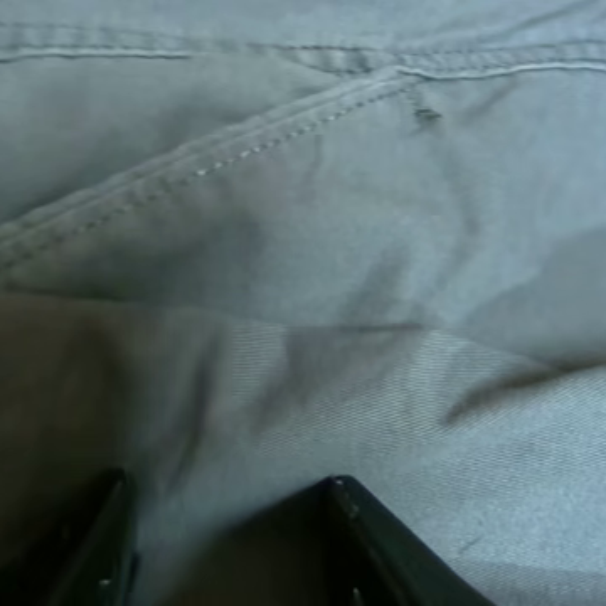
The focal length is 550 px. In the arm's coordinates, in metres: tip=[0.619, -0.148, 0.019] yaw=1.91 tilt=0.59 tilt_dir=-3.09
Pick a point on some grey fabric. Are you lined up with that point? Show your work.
Grey fabric: at (275, 246)
Where the gripper would land: (228, 497)
Error right in the picture: about 0.010 m
Error up in the picture: about 0.046 m
Picture right, in the arm's axes = (cos(yaw), sin(yaw)) = (cos(1.91), sin(1.91)) = (-0.333, 0.943)
Picture up, in the arm's axes = (-sin(yaw), cos(yaw)) = (-0.943, -0.333)
Move = error right * picture right + error up * picture up = 0.010 * (-0.333, 0.943) + 0.046 * (-0.943, -0.333) = (-0.047, -0.006) m
Target = tip + move = (0.619, -0.148) + (-0.047, -0.006) = (0.572, -0.154) m
Length of the move = sqrt((-0.047)^2 + (-0.006)^2) = 0.047 m
Lined up (within 0.02 m)? 0.047 >= 0.02, so no
